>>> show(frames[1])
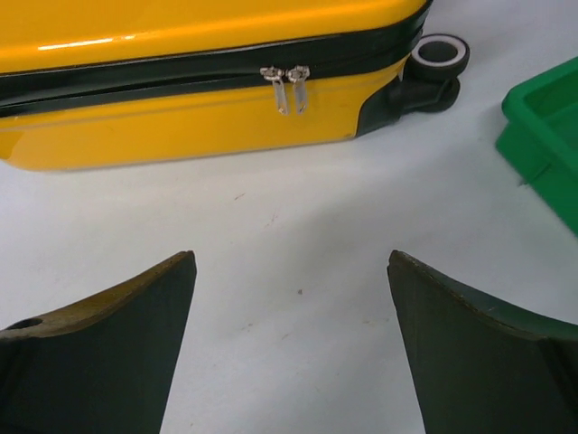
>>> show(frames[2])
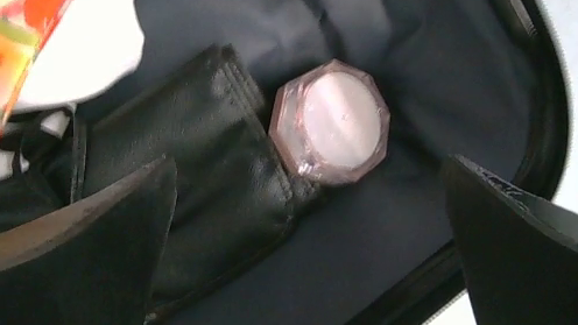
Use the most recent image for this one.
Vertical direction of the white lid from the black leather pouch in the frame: up
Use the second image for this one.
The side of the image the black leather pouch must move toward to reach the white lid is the right.
